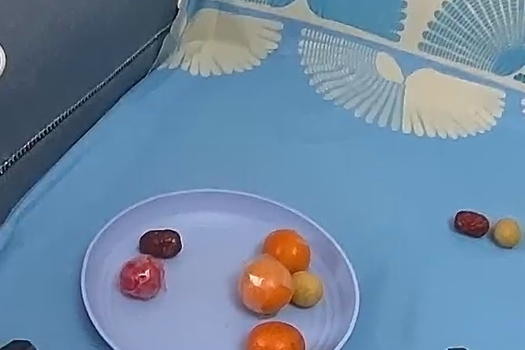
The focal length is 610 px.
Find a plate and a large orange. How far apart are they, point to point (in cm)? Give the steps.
Plate: pixel (184, 339), depth ~ 41.3 cm
Large orange: pixel (274, 346), depth ~ 38.4 cm
Difference in the image plane ~ 6.1 cm
Depth difference = 41.3 - 38.4 = 2.9 cm
Total distance = sqrt(difference in the image plane**2 + depth difference**2) = sqrt(6.1**2 + 2.9**2) = 6.8 cm
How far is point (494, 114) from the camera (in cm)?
70.4
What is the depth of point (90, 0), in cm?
58.2
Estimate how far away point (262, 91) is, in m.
0.706
